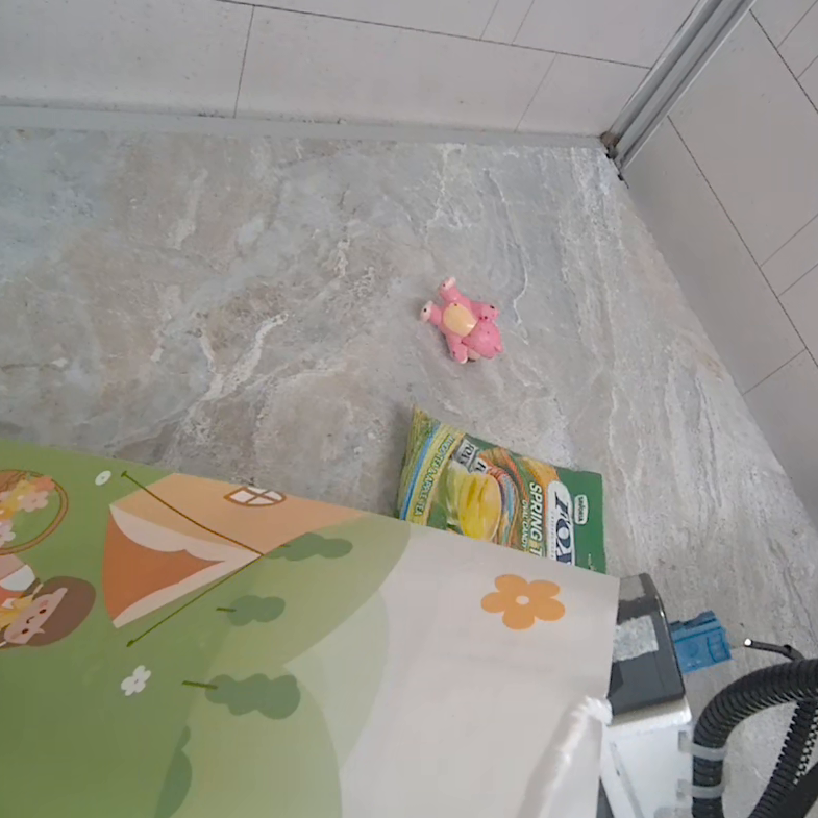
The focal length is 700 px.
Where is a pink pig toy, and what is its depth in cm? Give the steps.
Position in the image: (466, 322)
Opposite edges: (431, 302), (500, 351)
Size in pixels = √((500 − 431)² + (351 − 302)²) = 85 px
Physical size ≈ 6.5 cm
Depth = focal length × physical size ÷ size in pixels = 700 × 6.5 ÷ 85 = 53.5 cm
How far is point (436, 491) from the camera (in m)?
0.472
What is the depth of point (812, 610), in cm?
62.3
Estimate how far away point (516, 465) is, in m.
0.515
